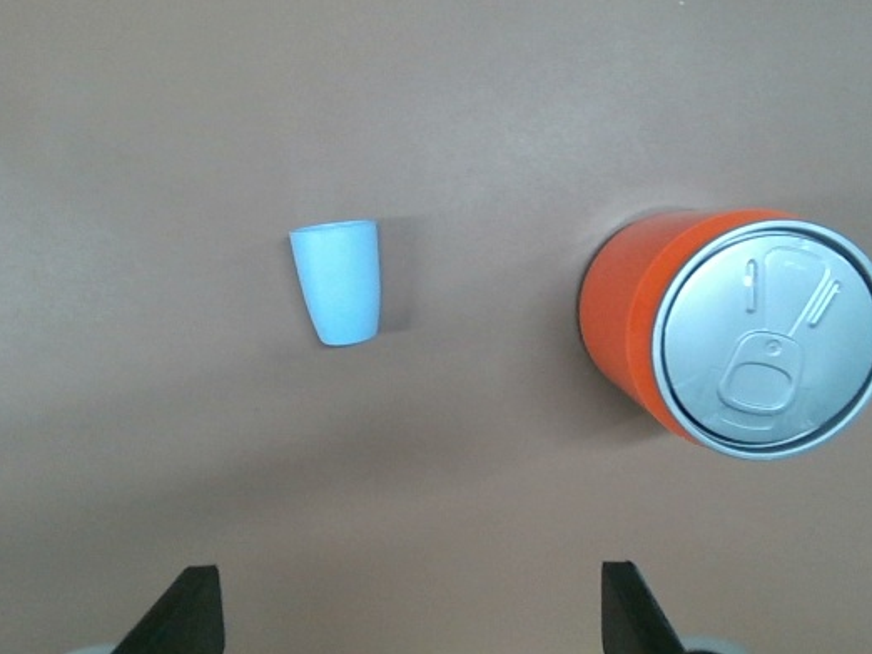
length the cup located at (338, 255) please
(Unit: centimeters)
11.1 cm.
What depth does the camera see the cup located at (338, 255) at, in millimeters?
559 mm.
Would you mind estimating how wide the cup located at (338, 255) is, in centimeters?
7.1 cm.
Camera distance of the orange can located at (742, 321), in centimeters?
44.1 cm.
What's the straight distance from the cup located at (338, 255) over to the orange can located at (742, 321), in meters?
0.326 m.
